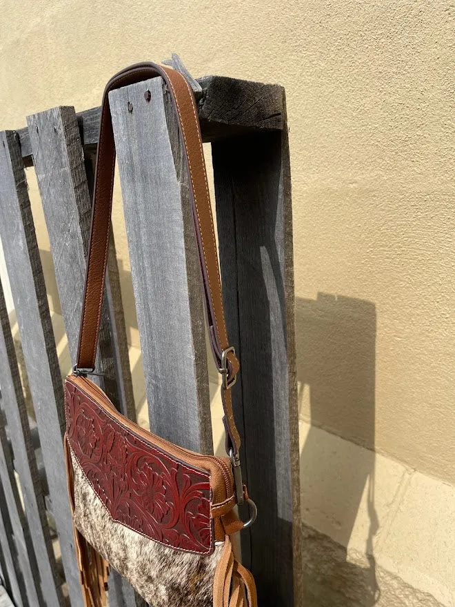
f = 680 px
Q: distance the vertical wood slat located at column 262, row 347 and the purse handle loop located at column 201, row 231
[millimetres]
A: 242 millimetres.
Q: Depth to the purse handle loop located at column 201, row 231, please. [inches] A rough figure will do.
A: 25 inches.
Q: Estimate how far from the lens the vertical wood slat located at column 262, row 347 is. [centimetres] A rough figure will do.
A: 84 centimetres.
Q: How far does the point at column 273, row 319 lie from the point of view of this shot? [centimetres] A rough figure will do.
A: 82 centimetres.
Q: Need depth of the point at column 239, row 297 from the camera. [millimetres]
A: 851 millimetres.
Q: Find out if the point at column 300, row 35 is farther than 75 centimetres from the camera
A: Yes.
